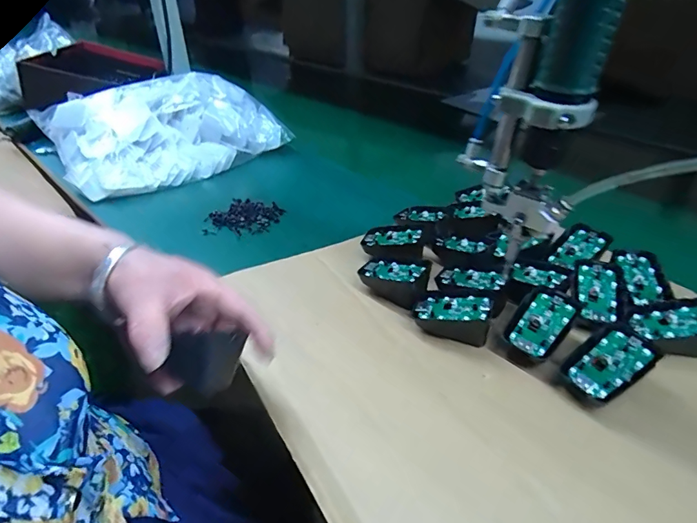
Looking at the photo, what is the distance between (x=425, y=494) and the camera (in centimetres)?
28.3

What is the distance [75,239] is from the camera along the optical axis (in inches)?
13.29

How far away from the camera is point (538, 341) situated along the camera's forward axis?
1.174 ft

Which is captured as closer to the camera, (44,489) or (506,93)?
(44,489)

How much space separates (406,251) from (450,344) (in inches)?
4.45

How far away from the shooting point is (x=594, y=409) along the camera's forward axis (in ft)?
1.061

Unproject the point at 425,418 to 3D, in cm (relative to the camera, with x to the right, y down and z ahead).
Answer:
(5.9, 12.0, 32.8)

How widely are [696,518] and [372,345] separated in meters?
0.243

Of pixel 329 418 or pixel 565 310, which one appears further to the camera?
pixel 565 310

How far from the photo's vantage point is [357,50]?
1.241 metres

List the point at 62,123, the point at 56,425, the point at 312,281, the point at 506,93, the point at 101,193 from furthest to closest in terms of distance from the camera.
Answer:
the point at 62,123, the point at 101,193, the point at 312,281, the point at 506,93, the point at 56,425

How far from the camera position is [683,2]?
1097 mm

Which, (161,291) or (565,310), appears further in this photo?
(565,310)

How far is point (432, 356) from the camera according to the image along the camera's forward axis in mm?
377

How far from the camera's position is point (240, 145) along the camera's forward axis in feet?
2.371

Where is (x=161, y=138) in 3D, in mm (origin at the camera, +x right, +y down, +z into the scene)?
(-294, -193, 670)

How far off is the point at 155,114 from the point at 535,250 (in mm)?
604

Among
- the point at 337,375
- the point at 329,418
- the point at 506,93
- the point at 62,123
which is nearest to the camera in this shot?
the point at 506,93

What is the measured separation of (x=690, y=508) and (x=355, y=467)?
8.41 inches

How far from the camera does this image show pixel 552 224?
0.973 feet

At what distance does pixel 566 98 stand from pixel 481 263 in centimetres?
20.9

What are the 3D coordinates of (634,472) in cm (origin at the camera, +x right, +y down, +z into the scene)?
(19.3, 14.2, 28.9)

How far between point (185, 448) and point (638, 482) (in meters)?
0.428
